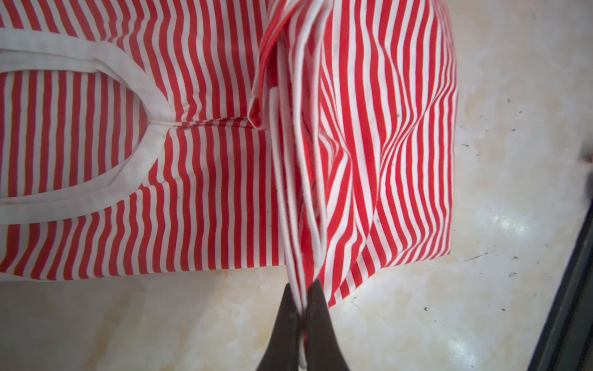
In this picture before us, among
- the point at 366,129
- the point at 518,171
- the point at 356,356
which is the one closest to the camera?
the point at 366,129

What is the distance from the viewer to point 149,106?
15.1cm

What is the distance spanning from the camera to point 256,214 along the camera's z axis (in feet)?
0.530

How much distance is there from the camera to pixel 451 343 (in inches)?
7.22

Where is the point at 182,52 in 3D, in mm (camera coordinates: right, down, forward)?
(-87, -90, 157)

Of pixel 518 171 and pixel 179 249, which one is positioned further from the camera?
pixel 518 171

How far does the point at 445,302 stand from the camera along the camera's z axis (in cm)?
18.3

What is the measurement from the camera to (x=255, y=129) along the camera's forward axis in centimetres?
15.8

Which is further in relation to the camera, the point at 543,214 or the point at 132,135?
the point at 543,214

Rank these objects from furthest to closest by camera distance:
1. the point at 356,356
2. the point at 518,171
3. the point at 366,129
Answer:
the point at 518,171 → the point at 356,356 → the point at 366,129

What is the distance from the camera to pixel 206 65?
15.9 centimetres

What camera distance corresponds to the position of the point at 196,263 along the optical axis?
0.155 m

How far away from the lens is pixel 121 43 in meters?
0.153

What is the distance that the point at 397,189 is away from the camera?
172 mm

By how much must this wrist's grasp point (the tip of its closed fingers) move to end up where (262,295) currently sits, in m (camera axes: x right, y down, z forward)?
(-0.028, 0.036, 0.071)

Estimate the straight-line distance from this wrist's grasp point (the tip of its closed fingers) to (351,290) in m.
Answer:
0.094

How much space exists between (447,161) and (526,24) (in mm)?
151

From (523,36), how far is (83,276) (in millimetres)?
416

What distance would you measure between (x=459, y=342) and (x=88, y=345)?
29.9cm

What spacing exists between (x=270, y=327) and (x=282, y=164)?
0.141 meters

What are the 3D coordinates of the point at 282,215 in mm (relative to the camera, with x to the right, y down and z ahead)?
(-6, 14, 88)

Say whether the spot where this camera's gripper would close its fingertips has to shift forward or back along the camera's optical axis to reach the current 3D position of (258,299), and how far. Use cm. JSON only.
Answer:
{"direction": "forward", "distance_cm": 7.1}

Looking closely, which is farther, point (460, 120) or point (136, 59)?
point (460, 120)

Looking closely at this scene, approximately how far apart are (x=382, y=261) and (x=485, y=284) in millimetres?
105

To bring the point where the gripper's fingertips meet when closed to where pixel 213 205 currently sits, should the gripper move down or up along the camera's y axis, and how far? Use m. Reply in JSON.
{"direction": "up", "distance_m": 0.032}

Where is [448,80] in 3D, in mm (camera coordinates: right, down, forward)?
(131, -80, 180)

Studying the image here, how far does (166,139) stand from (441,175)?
22.6cm
